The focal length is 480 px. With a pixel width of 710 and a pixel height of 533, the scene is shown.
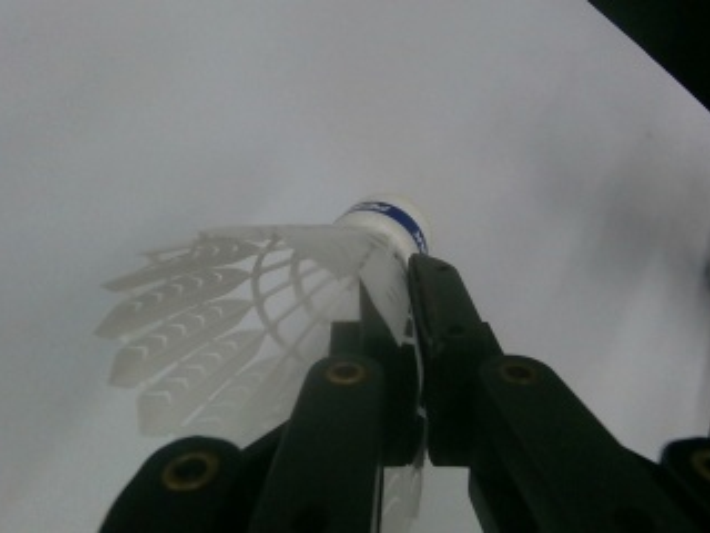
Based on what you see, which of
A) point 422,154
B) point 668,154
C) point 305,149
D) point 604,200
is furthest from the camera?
point 668,154

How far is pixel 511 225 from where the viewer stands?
27.1 centimetres

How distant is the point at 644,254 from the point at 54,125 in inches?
12.85

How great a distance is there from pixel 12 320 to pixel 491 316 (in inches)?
8.07

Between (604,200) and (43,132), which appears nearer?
(43,132)

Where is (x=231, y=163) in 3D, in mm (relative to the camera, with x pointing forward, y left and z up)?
(223, 57, 48)

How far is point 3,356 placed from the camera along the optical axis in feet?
0.545

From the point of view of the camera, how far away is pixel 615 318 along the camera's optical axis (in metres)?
0.272

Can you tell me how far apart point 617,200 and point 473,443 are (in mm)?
286

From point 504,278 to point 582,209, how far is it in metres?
0.083

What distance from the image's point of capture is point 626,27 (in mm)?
401

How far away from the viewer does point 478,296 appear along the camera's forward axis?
24.6 centimetres

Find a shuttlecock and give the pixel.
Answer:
(269,296)

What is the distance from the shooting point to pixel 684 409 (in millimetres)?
264

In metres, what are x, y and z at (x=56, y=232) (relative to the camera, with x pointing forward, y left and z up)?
(0.186, 0.115, 0.013)

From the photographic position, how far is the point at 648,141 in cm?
34.2

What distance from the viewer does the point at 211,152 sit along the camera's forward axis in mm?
222

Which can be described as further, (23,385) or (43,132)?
(43,132)
